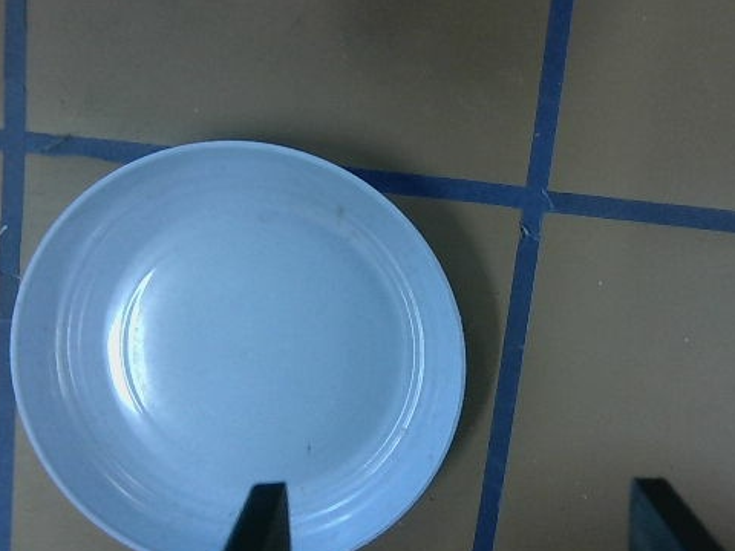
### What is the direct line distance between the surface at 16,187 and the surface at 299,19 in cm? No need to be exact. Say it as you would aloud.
Fifteen centimetres

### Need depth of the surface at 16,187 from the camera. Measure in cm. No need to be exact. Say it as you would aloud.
Thirty-three centimetres

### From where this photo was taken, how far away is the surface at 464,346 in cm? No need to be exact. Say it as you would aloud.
Thirty-four centimetres

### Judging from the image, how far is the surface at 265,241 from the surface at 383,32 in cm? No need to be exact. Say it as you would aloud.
Eleven centimetres

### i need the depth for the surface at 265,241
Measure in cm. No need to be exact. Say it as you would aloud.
Thirty-three centimetres

